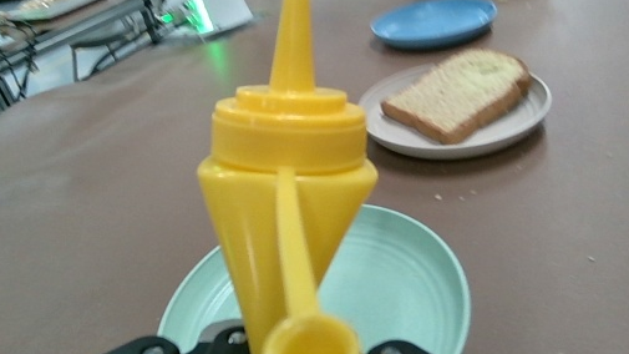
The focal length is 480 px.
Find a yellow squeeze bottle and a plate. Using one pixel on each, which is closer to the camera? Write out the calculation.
Yellow squeeze bottle: at (287, 137), depth: about 11.2 cm
Plate: at (395, 282), depth: about 33.3 cm
Comparison: 11.2 < 33.3
Closer to the camera: yellow squeeze bottle
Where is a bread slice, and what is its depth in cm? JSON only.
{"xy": [475, 85], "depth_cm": 52.0}
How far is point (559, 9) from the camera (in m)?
0.777
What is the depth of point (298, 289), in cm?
10.6
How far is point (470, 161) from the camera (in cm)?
45.4
